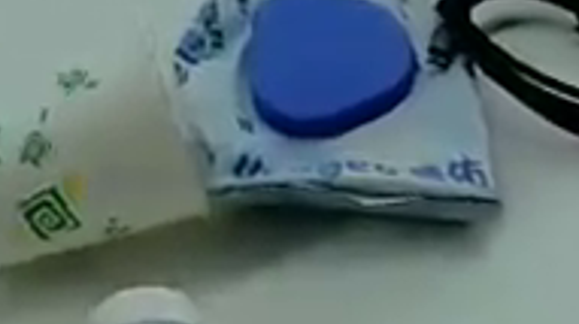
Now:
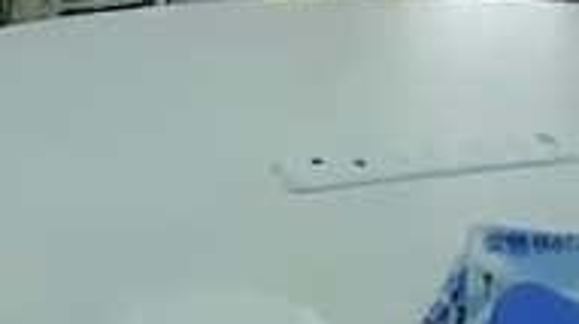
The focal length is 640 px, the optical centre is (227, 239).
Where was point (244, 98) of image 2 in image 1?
out of view
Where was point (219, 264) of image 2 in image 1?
out of view
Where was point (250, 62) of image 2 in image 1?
out of view
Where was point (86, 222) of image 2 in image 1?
out of view
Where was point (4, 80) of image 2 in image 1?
out of view
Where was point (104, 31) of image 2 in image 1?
out of view
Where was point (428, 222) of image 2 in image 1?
out of view
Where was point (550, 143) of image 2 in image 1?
out of view
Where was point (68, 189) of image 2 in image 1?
out of view
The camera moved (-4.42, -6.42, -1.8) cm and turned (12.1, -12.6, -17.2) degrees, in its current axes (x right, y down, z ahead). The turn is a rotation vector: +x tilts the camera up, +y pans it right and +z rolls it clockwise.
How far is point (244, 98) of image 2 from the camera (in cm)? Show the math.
In image 1: out of view, so can't triangulate
Depth by eye ≈ 61.7 cm
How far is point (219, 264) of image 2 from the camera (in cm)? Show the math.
In image 1: out of view, so can't triangulate
Depth by eye ≈ 39.4 cm
